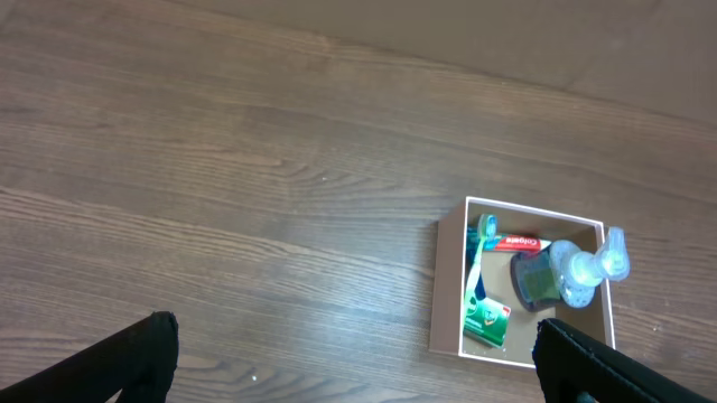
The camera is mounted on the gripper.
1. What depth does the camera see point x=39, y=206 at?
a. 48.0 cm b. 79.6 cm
a
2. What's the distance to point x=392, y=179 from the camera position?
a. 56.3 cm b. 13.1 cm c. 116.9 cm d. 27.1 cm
a
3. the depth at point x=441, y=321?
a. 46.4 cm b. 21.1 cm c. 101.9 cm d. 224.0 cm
a
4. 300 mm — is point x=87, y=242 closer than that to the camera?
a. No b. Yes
a
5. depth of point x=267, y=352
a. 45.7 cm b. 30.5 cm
a
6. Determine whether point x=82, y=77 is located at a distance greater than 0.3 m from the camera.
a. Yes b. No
a
